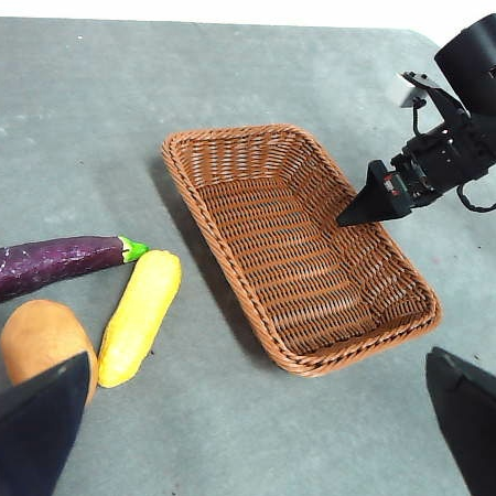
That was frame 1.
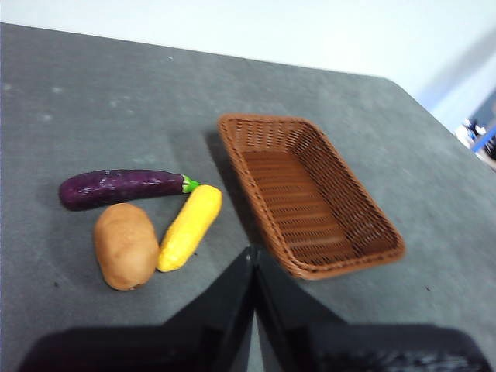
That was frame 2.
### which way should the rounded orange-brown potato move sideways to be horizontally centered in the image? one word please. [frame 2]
right

